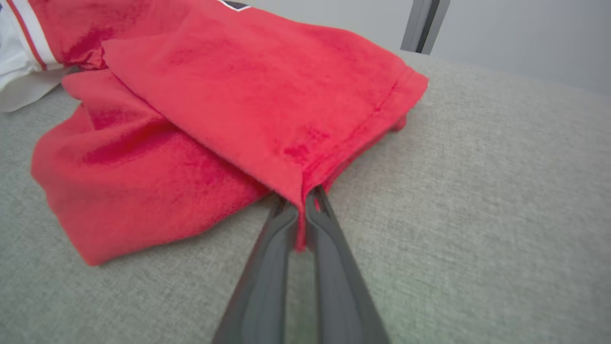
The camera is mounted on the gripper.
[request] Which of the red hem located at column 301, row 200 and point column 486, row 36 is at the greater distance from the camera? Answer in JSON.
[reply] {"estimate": "point column 486, row 36"}
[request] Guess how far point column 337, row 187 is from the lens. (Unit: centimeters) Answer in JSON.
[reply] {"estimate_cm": 12.1}
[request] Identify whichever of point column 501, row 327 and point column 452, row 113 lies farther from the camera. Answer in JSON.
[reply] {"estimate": "point column 452, row 113"}
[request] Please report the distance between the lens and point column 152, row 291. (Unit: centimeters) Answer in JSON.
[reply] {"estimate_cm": 9.2}
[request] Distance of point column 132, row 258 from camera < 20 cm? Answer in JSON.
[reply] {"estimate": true}
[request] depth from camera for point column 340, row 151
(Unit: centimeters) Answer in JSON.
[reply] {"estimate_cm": 10.6}
